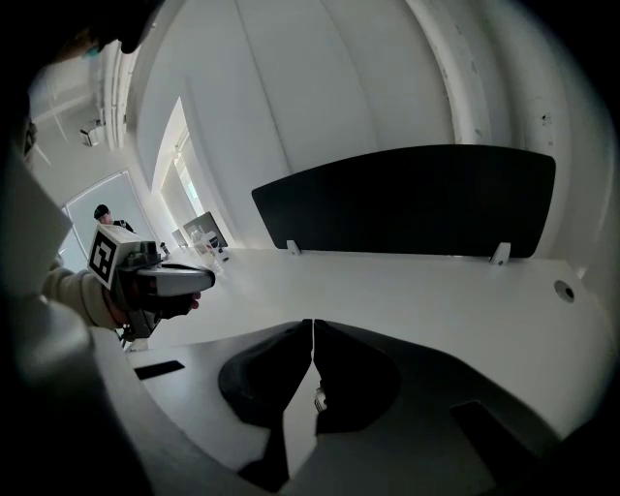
Q: Work out how far the surface at (270,319) is from the camera's viewpoint. A rough figure will do.
A: 314 mm from the camera.
Q: Is the surface at (420,290) nearer to the camera than the surface at (307,237), or the other way round?
A: That's the surface at (420,290).
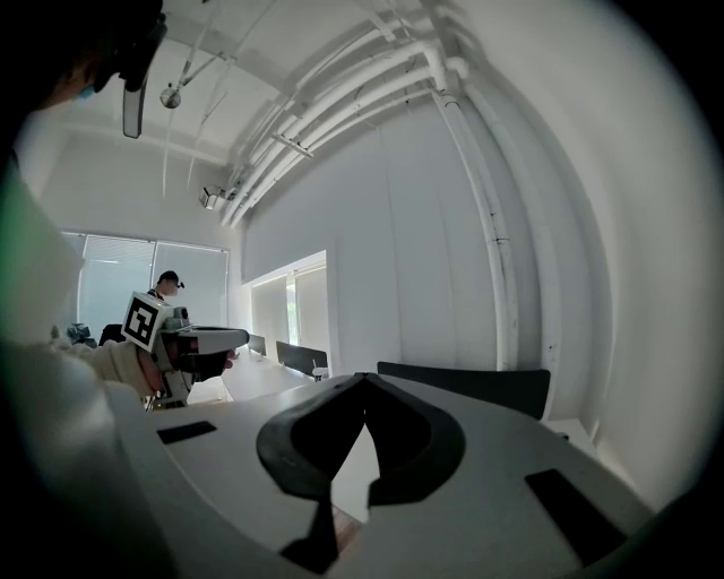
Q: Work out how far the surface at (321,221) is from the camera's viewpoint. A rough figure will do.
A: 1364 mm from the camera.
Q: Is the surface at (482,174) nearer to the camera than the surface at (385,224), or the other way round?
A: That's the surface at (482,174).
